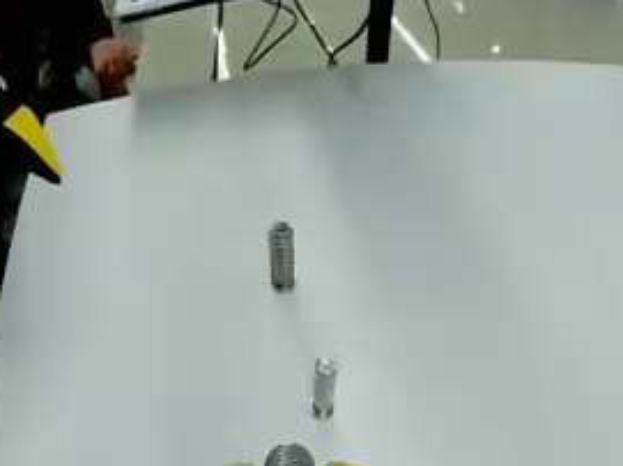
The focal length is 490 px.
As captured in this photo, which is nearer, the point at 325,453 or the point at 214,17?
the point at 325,453

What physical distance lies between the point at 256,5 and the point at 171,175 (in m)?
2.530

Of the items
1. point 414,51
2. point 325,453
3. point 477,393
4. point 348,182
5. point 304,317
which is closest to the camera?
point 325,453

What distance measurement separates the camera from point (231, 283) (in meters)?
0.336

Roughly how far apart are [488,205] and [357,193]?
11.3 centimetres

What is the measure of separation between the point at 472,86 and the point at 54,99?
32.03 inches

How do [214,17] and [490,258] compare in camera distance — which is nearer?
[490,258]

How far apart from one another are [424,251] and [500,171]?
0.439 feet

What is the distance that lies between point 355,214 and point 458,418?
0.179 meters

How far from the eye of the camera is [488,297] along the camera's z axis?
13.07 inches

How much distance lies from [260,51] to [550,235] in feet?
6.705

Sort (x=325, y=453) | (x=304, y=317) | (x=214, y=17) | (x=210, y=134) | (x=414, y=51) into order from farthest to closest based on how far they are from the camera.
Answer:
(x=214, y=17) > (x=414, y=51) > (x=210, y=134) > (x=304, y=317) > (x=325, y=453)

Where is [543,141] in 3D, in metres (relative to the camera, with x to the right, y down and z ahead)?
(0.244, -0.098, 0.466)

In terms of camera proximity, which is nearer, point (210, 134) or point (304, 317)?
point (304, 317)

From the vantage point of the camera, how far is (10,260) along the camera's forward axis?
34.6cm

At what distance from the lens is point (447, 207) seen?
1.287 feet

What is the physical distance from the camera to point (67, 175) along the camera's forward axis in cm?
41.6

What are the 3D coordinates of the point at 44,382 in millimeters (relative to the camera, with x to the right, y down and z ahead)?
(-175, 98, 276)

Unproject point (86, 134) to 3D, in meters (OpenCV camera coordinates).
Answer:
(-0.231, -0.105, 0.459)

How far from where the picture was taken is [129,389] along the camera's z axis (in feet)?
0.912

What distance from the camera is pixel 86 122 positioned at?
47.5 centimetres

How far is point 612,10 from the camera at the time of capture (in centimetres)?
314.2

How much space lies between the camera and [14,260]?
0.346 m
